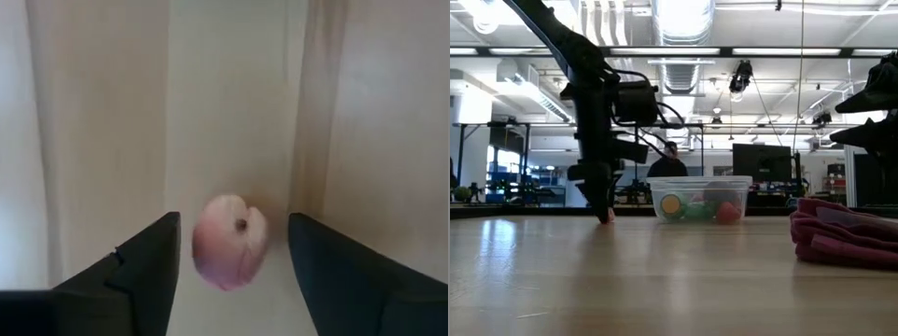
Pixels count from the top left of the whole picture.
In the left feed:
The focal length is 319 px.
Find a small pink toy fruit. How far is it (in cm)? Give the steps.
Pixel: (230, 240)
Endpoints: (208, 280), (249, 207)
Size in the image = sqrt((249 - 208)^2 + (280 - 207)^2) = 84 px
Real size: about 2.6 cm
Distance = focal length * real size / size in the image = 319 * 2.6 / 84 = 9.9 cm
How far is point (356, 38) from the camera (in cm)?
10.6
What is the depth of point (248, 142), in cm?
11.9
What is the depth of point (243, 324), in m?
0.13
